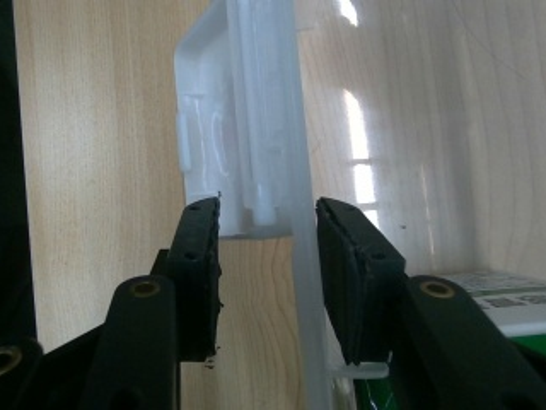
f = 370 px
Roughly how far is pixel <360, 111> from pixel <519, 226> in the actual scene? About 8.5 cm
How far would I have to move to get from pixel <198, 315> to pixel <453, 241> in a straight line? About 13.4 cm
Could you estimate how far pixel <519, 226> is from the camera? About 17.2 cm
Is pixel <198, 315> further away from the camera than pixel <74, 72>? No
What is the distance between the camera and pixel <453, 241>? About 17.2 cm
